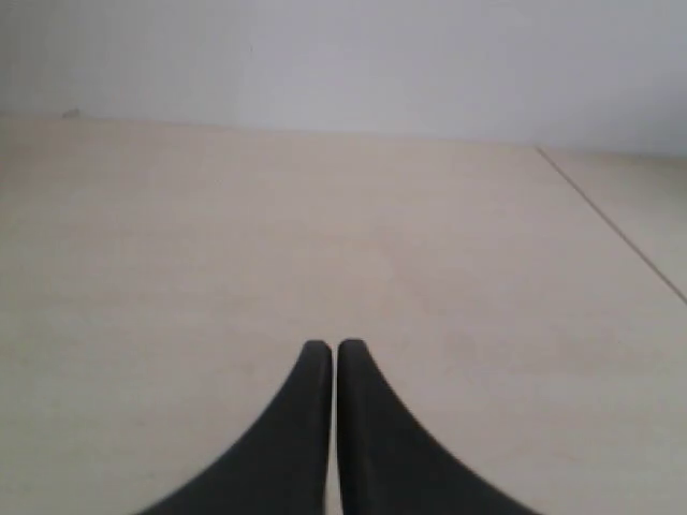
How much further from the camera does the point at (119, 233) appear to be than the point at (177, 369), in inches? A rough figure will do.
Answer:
5 inches
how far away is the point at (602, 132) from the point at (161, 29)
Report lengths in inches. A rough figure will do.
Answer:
22 inches
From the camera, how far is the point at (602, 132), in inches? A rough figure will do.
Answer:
28 inches
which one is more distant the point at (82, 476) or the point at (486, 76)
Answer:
the point at (486, 76)
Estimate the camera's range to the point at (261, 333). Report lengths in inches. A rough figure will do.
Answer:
14 inches
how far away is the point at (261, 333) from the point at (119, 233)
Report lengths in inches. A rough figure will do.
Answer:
7 inches
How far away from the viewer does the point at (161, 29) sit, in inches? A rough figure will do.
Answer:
23 inches
